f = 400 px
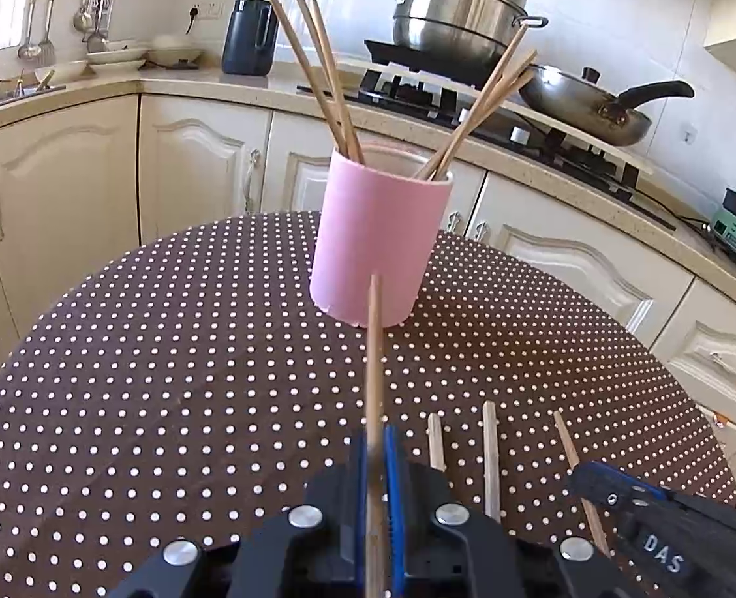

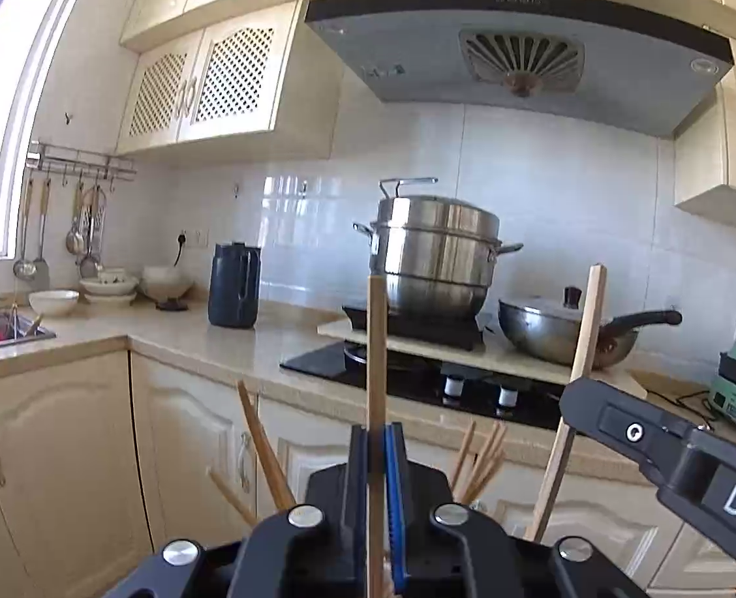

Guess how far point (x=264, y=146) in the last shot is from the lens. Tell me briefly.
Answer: About 116.0 cm from the camera.
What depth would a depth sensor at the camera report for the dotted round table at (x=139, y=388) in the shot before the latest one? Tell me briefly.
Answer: I'd estimate 19.2 cm.
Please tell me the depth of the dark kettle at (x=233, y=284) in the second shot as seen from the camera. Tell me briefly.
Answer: About 104.7 cm.
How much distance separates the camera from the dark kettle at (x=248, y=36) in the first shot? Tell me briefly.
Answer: About 87.8 cm from the camera.
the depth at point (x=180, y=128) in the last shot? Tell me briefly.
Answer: 110.8 cm from the camera.
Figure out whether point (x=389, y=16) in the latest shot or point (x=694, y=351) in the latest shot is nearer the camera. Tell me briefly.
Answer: Point (x=389, y=16) in the latest shot is nearer.
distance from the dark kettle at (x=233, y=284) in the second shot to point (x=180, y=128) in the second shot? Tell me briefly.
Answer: 56.9 cm or so.
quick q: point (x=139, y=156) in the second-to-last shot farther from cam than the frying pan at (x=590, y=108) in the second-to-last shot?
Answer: yes
